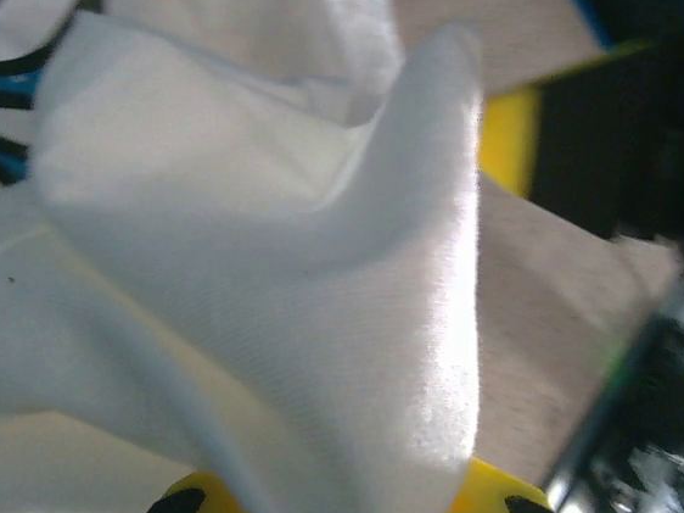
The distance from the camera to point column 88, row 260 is 0.156 m.
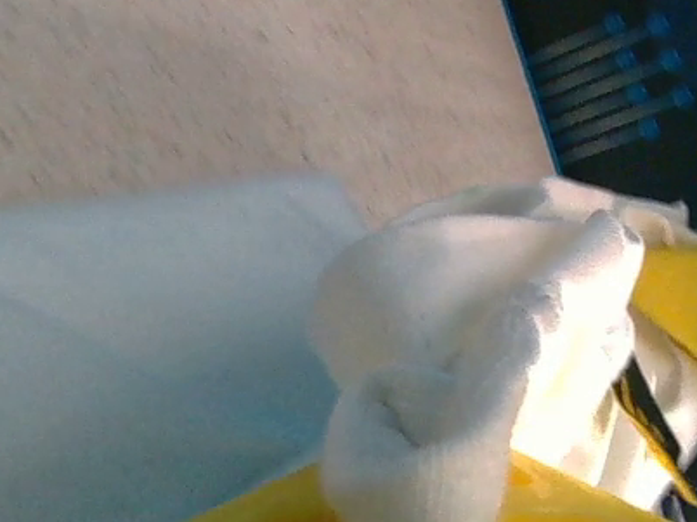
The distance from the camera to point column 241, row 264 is 0.277 m.
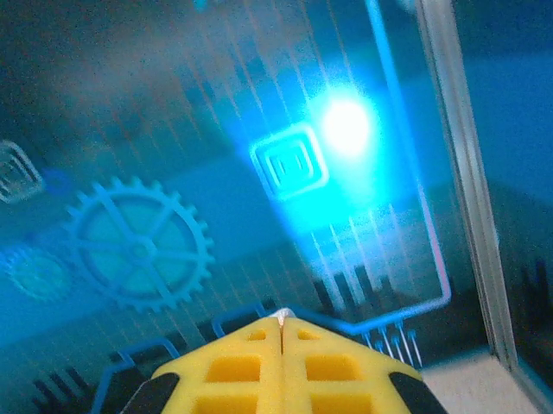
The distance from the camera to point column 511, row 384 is 0.640 m.
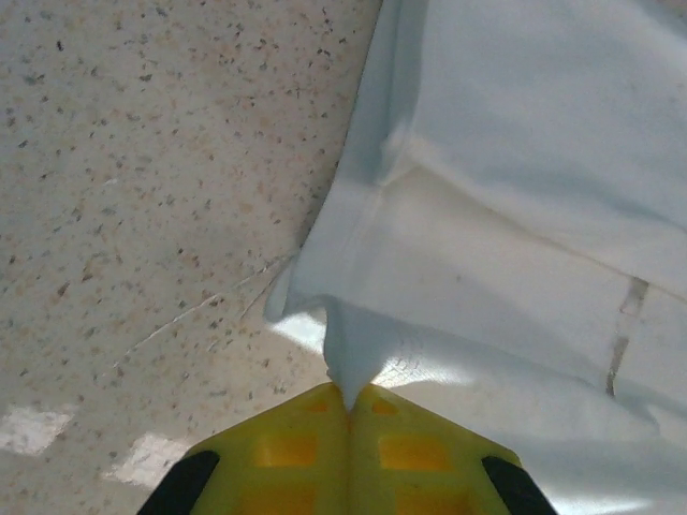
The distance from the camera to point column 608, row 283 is 0.218 m.
